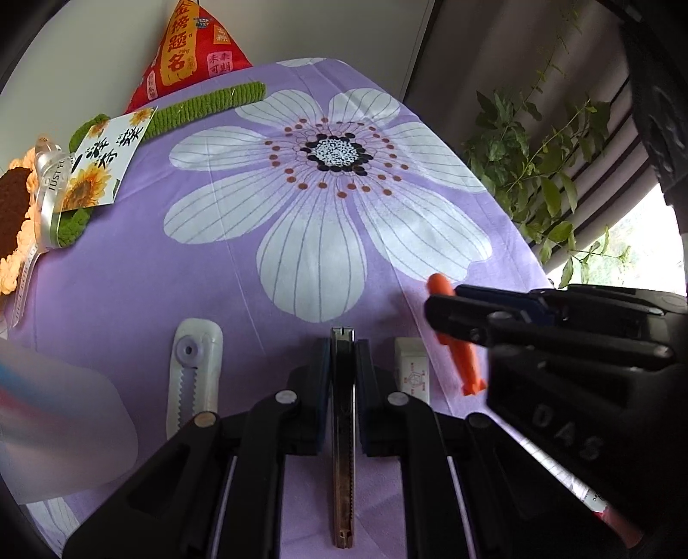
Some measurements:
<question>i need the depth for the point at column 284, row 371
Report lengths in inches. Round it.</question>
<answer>about 5 inches</answer>
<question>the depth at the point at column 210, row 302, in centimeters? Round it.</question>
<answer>about 13 centimeters</answer>
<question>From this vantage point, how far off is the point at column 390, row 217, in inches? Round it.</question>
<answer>about 7 inches</answer>
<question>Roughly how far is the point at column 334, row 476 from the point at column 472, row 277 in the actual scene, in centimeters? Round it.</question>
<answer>about 14 centimeters</answer>
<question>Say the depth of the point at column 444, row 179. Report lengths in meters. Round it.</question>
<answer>about 0.19 meters</answer>
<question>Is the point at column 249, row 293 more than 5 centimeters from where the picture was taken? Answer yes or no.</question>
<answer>yes</answer>
